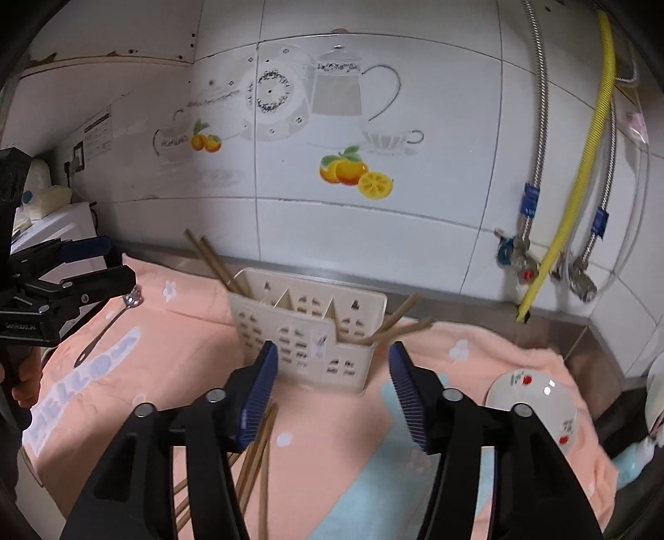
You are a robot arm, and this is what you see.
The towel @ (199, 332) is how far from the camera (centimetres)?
It's roughly 41.3 cm from the lens.
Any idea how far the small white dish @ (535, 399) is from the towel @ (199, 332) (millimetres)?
596 mm
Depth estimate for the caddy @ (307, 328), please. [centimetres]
27.6 cm.
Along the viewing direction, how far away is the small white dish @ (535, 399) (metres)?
0.284 m, roughly.
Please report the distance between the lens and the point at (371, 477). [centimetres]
It's roughly 23.3 cm from the lens.
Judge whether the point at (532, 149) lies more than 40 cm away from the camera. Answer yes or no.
no
